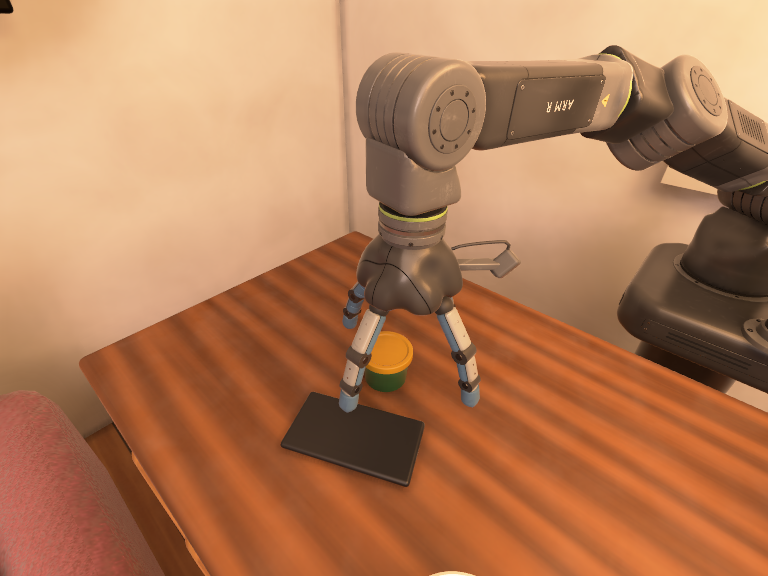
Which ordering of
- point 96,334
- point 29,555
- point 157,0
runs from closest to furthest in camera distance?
point 29,555 < point 157,0 < point 96,334

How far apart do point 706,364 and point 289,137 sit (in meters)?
1.426

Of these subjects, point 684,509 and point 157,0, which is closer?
point 684,509

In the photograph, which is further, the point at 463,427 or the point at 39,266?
the point at 39,266

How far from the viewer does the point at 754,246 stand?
1.982ft

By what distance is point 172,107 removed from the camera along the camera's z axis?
1140mm

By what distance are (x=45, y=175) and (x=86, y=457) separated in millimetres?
716

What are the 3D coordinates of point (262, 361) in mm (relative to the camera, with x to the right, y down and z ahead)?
(-160, 97, 500)

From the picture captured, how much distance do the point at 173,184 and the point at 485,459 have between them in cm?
125.4

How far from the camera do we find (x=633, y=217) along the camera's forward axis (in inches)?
42.09

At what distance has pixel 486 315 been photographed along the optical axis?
58.4 cm

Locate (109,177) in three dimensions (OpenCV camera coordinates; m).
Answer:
(-0.786, -0.317, 1.090)

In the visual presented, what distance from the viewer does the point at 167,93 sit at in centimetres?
111.6

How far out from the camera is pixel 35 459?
0.780 metres

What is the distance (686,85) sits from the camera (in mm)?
401

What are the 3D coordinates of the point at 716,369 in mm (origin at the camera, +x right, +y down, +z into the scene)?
(523, 128, 599)

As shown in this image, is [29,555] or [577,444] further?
[29,555]

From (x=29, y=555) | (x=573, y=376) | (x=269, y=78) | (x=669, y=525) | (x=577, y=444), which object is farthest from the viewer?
(x=269, y=78)

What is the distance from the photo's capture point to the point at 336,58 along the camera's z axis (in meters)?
1.496

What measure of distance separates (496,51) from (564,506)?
1.195 m

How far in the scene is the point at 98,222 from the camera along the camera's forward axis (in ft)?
3.654

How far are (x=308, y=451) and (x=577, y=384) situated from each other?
1.095ft

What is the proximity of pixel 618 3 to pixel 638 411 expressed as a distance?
97.0 cm
